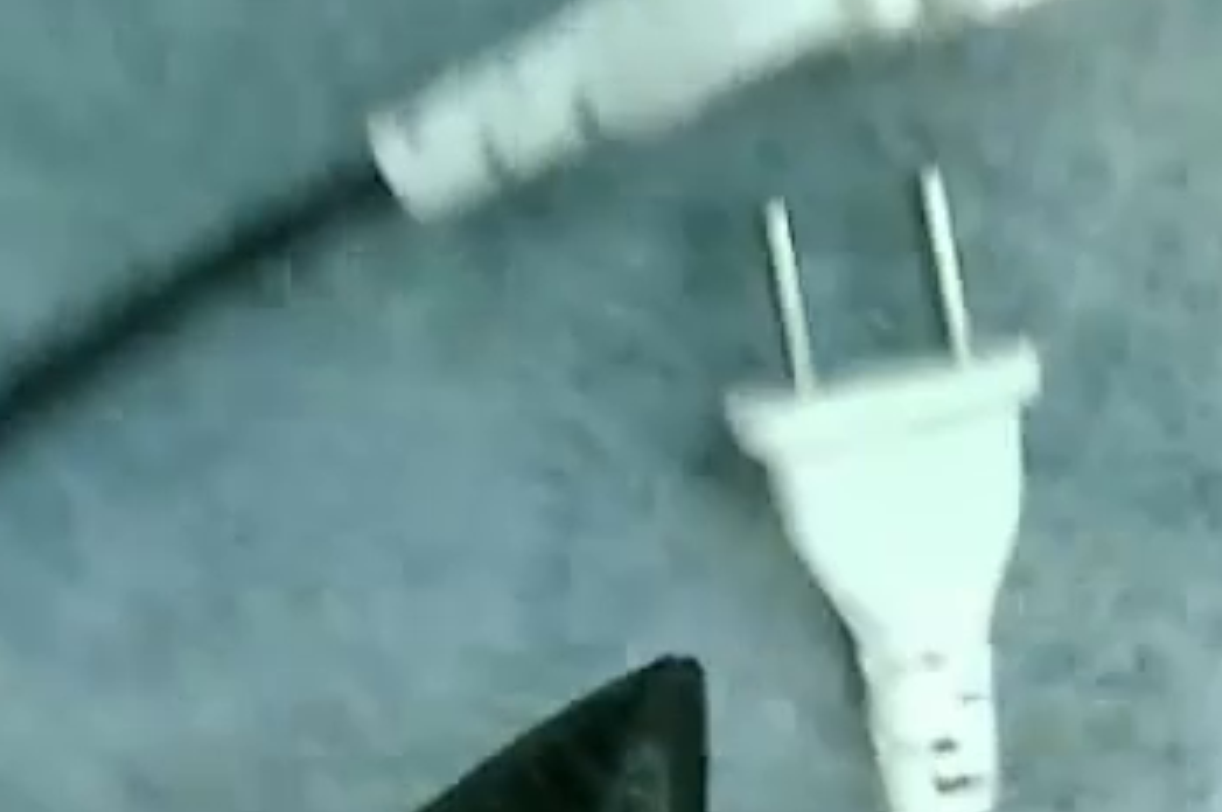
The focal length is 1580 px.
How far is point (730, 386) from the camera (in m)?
0.133
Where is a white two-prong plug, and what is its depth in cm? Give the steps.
Position in the image: (891, 463)
Endpoints: (792, 545), (1019, 453)
Apparent size = √((1019 − 792)² + (545 − 453)²) = 245 px
True size ≈ 2.0 cm
Distance = focal length × true size / apparent size = 1580 × 2.0 / 245 = 12.9 cm
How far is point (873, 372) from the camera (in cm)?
13.6
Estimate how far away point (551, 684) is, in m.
0.132
